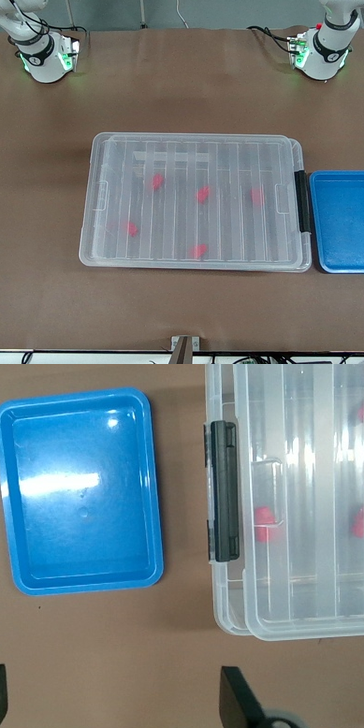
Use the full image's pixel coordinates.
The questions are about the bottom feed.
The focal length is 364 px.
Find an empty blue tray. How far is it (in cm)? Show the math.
Position in the image: (82, 490)
Edge pixels: (70, 394), (87, 590)
Size in pixels = √((87 − 70)² + (590 − 394)²) = 197 px
Physical size ≈ 33.0 cm
Distance from the camera = focal length × physical size ÷ size in pixels = 364 × 33.0 ÷ 197 = 61.0 cm
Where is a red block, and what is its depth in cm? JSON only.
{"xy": [264, 521], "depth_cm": 48.6}
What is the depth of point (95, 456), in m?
0.63
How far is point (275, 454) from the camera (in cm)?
47.5
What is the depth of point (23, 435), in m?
0.62
